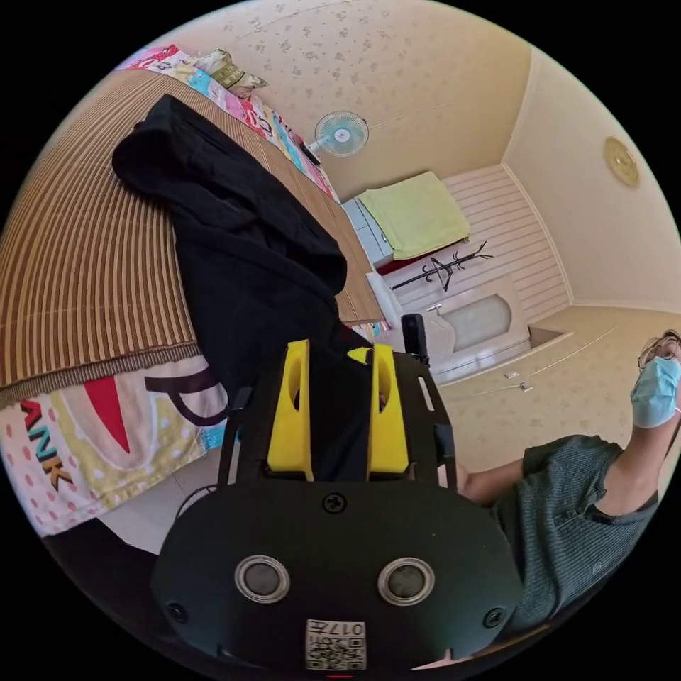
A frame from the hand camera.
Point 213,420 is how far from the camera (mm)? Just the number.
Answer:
148
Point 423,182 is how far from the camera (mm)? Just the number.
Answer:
1610
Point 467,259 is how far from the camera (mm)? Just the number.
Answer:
1812
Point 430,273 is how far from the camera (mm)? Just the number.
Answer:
1999
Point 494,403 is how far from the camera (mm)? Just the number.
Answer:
988
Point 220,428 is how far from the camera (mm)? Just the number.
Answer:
154
